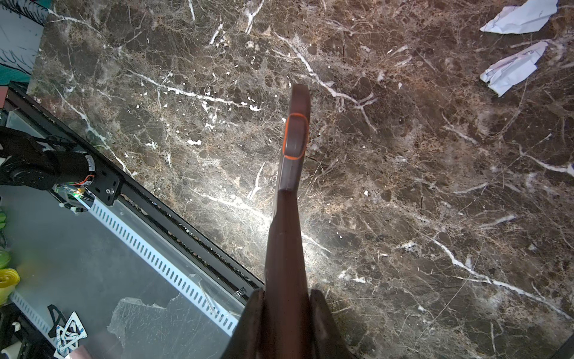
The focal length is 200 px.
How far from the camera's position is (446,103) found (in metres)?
0.287

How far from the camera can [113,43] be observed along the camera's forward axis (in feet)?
1.388

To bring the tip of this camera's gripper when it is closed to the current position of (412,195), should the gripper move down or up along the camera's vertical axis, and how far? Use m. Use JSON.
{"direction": "up", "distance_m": 0.038}

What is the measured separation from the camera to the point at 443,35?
28.3 centimetres

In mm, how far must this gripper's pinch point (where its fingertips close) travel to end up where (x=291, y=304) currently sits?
15

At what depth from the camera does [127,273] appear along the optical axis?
1.474 ft

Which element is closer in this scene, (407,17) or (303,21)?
(407,17)

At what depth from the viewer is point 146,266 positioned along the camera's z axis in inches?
17.11

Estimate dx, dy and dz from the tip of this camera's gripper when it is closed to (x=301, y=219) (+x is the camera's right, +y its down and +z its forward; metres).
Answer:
(0.030, 0.003, 0.254)

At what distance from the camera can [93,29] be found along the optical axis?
0.433 metres

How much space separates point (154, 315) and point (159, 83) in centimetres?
45.8

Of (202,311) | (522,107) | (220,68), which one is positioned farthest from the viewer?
(202,311)

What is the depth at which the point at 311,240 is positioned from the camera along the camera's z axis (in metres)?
0.347

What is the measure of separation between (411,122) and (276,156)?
213 mm

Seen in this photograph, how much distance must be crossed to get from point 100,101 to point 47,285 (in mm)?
468

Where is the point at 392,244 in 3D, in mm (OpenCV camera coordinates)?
(169, 85, 316)

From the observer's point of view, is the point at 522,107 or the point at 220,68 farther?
the point at 220,68

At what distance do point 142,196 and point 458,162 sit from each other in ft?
1.884

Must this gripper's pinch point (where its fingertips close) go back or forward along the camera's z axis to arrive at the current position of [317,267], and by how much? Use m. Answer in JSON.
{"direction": "forward", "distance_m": 0.253}

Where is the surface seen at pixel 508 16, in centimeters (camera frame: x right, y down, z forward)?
(28.1, -20.1, 25.4)

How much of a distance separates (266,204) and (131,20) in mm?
447

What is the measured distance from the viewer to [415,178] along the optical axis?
303 millimetres

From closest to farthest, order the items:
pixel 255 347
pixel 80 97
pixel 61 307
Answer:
1. pixel 255 347
2. pixel 80 97
3. pixel 61 307

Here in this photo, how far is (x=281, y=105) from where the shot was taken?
13.59 inches

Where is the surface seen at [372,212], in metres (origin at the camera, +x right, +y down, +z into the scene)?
(0.139, 0.039, 0.321)

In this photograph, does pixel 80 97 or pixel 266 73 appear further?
pixel 80 97

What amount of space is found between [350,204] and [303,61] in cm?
23.3
